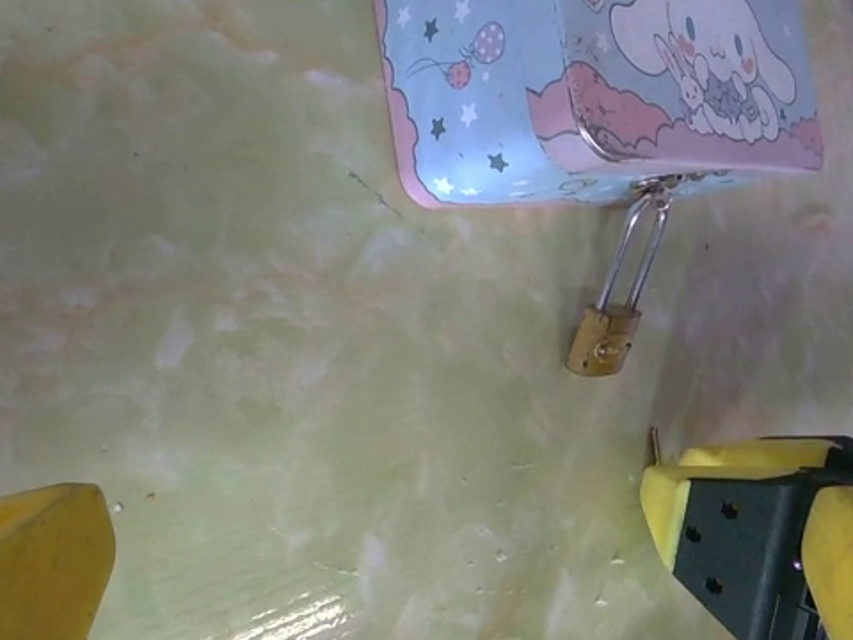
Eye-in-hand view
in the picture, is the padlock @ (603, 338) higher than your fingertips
yes

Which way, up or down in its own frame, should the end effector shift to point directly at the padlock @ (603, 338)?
down

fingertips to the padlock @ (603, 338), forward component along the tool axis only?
146mm

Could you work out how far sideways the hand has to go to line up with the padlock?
right 54mm

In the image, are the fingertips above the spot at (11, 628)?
yes

